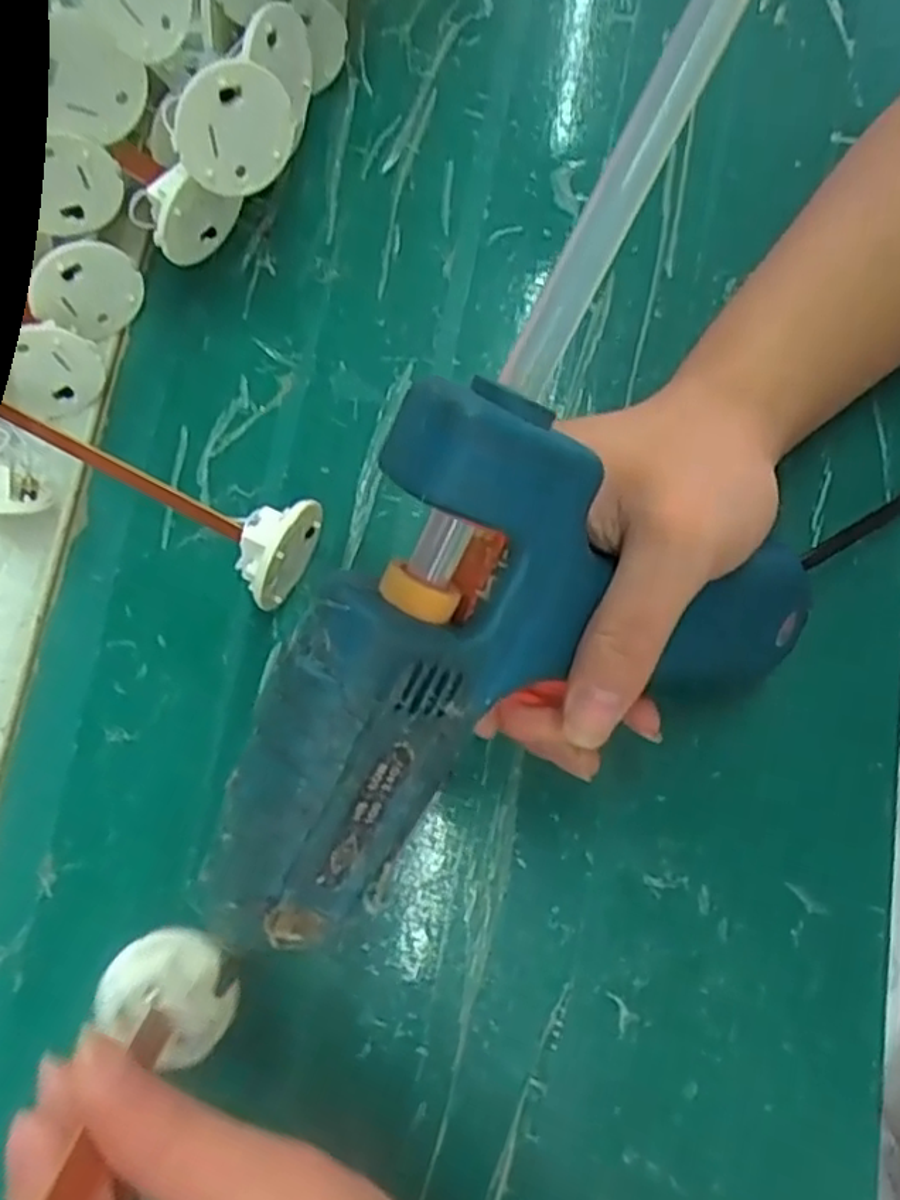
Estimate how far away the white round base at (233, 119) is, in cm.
27.0
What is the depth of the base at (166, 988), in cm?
24.9
